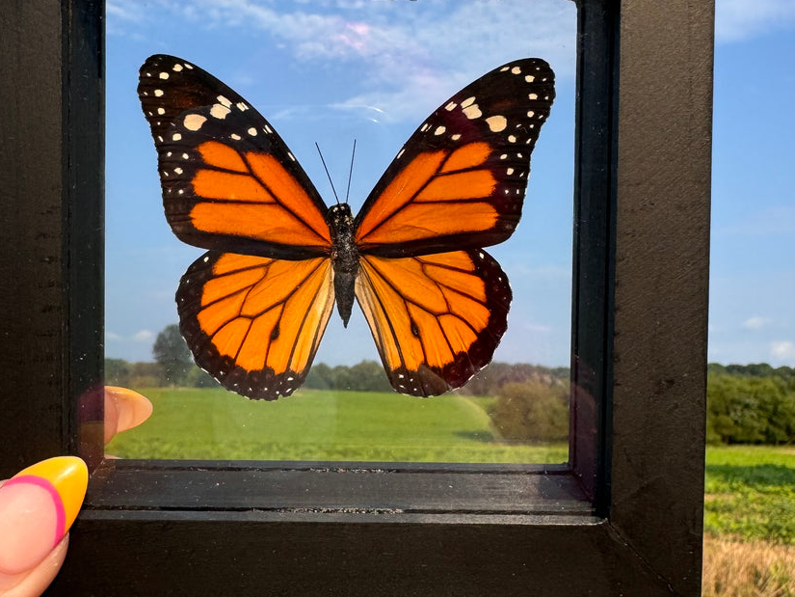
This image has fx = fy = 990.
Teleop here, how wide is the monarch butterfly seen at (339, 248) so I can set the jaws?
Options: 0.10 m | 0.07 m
0.07 m
